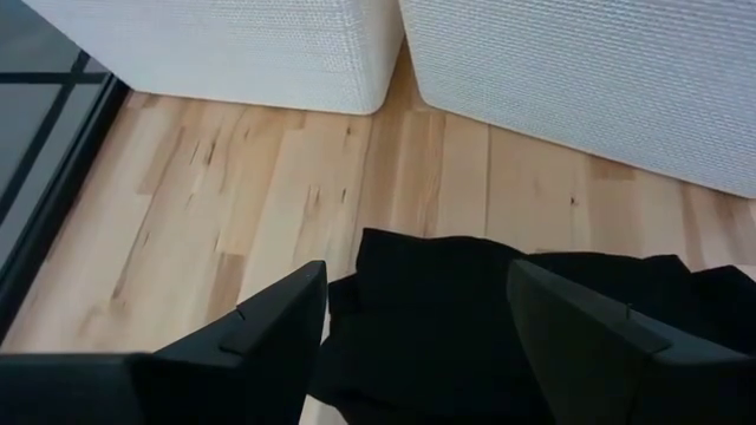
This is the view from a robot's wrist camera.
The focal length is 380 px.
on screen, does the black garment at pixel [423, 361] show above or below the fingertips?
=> below
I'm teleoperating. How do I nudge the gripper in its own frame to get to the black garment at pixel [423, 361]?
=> right by 0.6 in; down by 4.6 in; forward by 4.0 in
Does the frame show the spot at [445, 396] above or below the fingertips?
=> below
